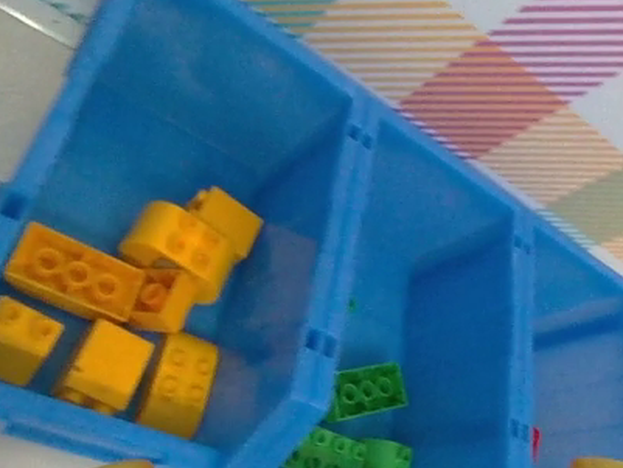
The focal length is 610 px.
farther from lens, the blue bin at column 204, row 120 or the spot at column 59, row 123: the blue bin at column 204, row 120
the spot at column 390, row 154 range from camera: 410 mm
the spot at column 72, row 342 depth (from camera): 338 mm
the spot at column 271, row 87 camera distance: 381 mm
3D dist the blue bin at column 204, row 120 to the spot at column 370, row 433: 244 mm
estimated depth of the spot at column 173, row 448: 298 mm
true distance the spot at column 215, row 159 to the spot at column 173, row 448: 206 mm
